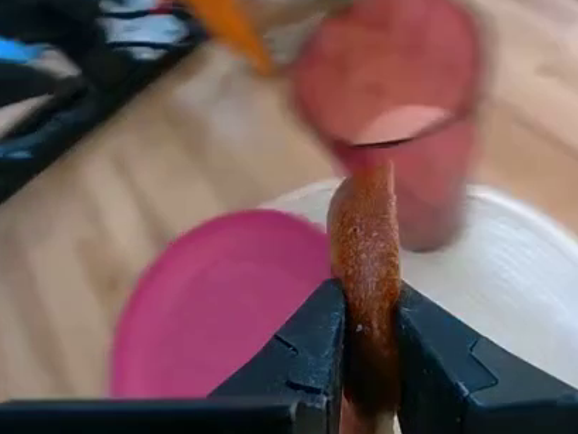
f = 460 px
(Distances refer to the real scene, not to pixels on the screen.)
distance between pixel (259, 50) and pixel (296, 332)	392 mm.
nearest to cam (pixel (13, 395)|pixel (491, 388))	Pixel (491, 388).
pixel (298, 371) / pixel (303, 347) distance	8 mm.
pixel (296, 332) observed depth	77 mm.
